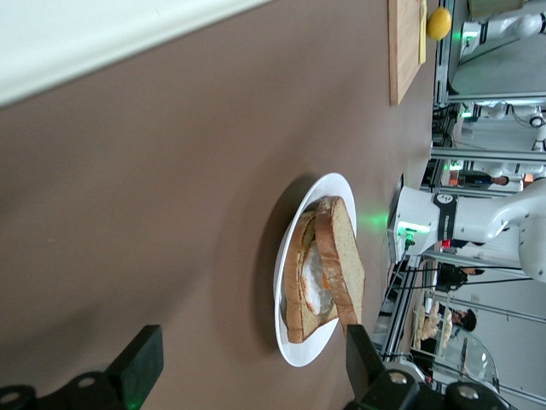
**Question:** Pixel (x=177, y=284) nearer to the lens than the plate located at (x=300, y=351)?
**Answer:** yes

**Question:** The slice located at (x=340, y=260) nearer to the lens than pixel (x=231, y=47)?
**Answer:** no

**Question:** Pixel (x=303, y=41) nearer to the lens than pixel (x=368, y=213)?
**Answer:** yes

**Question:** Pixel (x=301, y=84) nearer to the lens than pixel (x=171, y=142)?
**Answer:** no

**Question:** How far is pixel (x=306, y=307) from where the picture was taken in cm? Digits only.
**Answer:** 36.1

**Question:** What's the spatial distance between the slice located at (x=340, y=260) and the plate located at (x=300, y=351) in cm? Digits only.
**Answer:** 11.7

